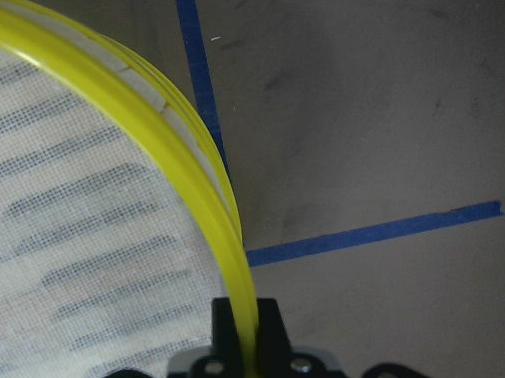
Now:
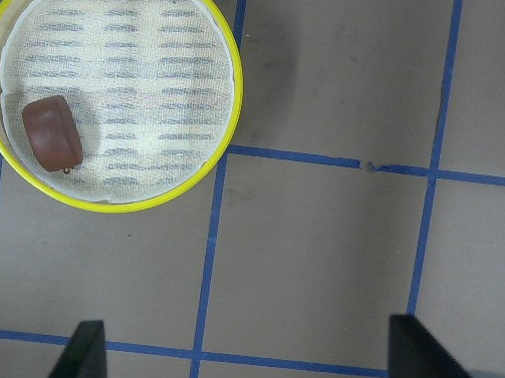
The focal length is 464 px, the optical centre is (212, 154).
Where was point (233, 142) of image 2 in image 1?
[252, 249]
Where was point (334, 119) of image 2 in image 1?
[431, 142]
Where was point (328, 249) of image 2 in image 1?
[478, 365]
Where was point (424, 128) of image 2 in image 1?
out of view
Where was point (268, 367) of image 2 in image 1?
out of view
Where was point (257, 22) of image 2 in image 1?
[225, 4]
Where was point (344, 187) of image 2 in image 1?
[481, 256]
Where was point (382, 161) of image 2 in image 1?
out of view
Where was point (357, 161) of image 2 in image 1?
[495, 204]
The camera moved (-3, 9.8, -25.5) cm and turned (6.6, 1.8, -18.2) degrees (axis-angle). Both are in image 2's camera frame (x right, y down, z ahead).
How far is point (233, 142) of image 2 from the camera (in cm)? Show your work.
Same point in image 1: (252, 249)
Lens distortion: small
Corrected for the turn = (252, 249) rotated by (-6.6, -1.8, 18.2) degrees = (197, 311)
Shift in y = 311 - 142 = 169 px
Pixels from centre = 311 - 154 = 157 px
Depth = (focal length · move down - pixels from centre · move ahead) / shift = (464 · 9.8 - 157 · (-25.5)) / 169 = (4547.2 - (-4003.5)) / 169 = 8550.7 / 169 = 50.6 cm
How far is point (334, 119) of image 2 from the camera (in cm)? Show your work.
Same point in image 1: (431, 142)
Lens distortion: small
Corrected for the turn = (431, 142) rotated by (-6.6, -1.8, 18.2) degrees = (401, 261)
Shift in y = 261 - 119 = 142 px
Pixels from centre = 261 - 154 = 107 px
Depth = (focal length · move down - pixels from centre · move ahead) / shift = (464 · 9.8 - 107 · (-25.5)) / 142 = (4547.2 - (-2728.5)) / 142 = 7275.7 / 142 = 51.2 cm
